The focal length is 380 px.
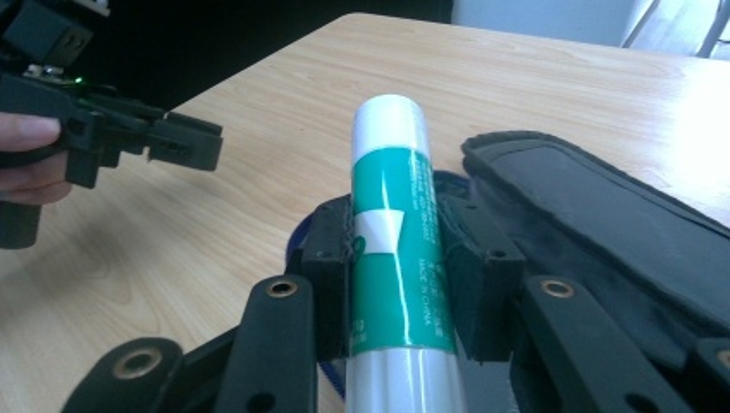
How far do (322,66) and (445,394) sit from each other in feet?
1.52

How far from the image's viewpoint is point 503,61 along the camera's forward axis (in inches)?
16.70

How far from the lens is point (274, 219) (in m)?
0.29

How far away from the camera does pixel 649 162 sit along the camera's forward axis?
11.09 inches

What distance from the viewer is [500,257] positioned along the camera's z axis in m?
0.07

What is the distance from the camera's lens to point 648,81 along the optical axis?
0.36 meters

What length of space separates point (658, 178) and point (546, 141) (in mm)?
81

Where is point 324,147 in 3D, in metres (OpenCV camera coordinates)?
(-0.037, -0.055, 0.349)

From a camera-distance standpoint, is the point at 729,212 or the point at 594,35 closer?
the point at 729,212

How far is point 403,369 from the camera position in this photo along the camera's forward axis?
0.232ft

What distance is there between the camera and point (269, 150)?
1.173 feet

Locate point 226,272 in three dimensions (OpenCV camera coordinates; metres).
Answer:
(-0.095, 0.046, 0.258)

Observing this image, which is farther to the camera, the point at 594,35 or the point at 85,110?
the point at 594,35

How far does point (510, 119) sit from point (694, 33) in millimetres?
1644

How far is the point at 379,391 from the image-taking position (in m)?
0.07

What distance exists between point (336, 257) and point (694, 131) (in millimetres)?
360

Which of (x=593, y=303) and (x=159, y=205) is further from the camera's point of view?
(x=159, y=205)

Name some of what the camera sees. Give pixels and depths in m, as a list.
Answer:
- pouch (603, 214): 0.211 m
